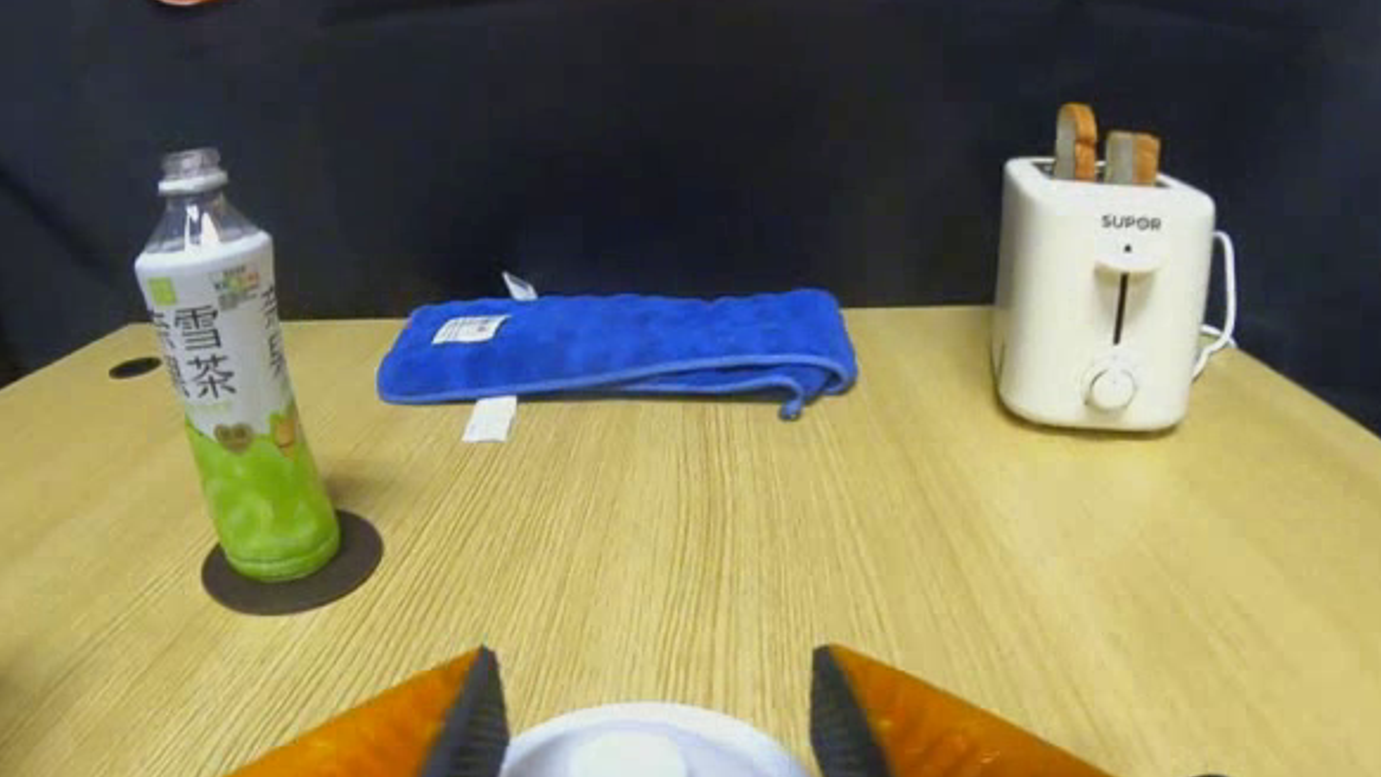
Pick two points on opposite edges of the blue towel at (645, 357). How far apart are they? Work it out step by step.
Real size: about 36.7 cm
Opposite edges: (381, 365), (850, 352)
Size in pixels = sqrt((850 - 381)^2 + (365 - 352)^2) = 469 px
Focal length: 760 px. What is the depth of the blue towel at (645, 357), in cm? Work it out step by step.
Distance from the camera = focal length * real size / size in pixels = 760 * 36.7 / 469 = 59.5 cm
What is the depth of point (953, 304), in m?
0.683
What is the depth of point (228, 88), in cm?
66.0
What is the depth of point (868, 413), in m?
0.499
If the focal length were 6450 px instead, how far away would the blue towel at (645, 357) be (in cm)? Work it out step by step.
Distance from the camera = focal length * real size / size in pixels = 6450 * 36.7 / 469 = 504.7 cm
